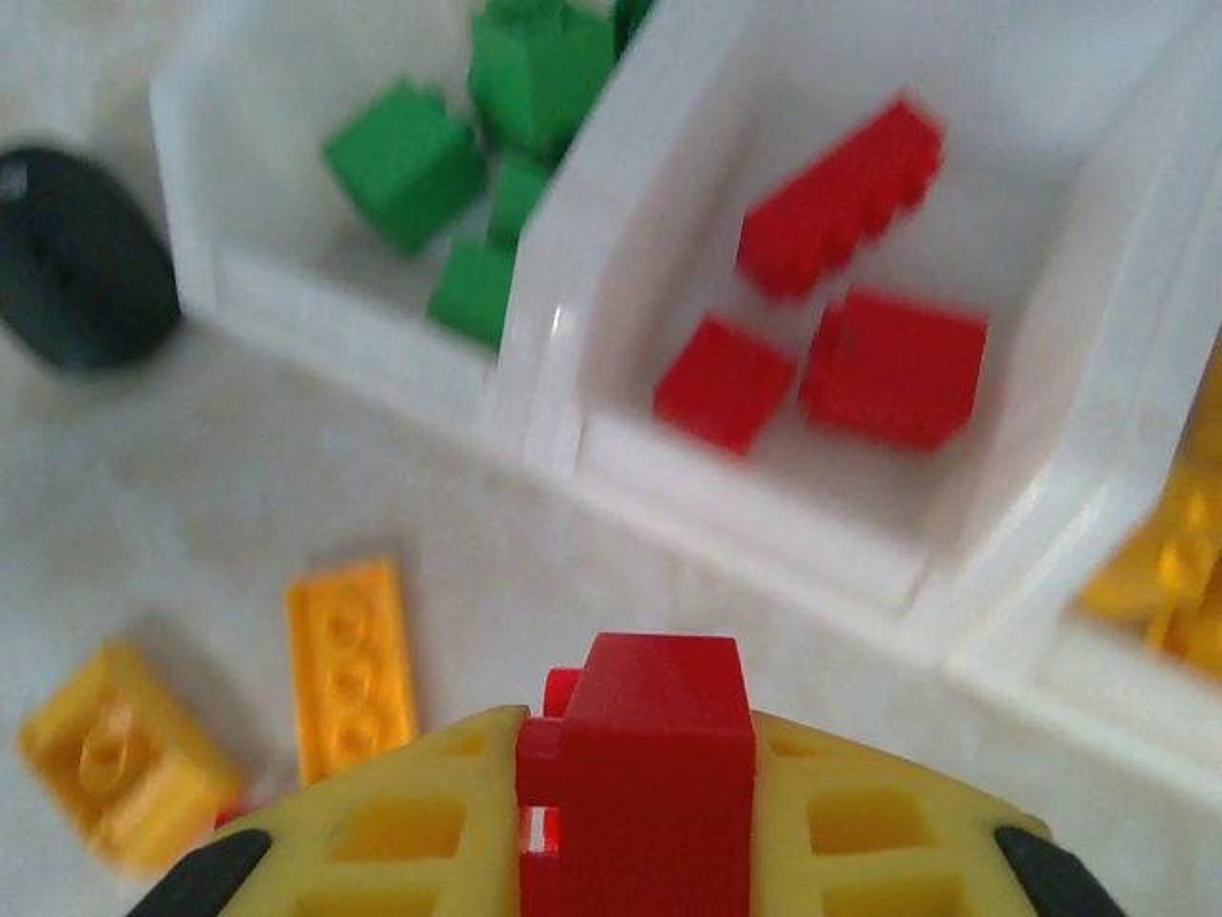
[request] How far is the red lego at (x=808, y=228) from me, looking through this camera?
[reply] The red lego at (x=808, y=228) lies at roughly 0.216 meters from the camera.
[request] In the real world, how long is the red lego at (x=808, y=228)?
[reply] The overall length of the red lego at (x=808, y=228) works out to 0.069 meters.
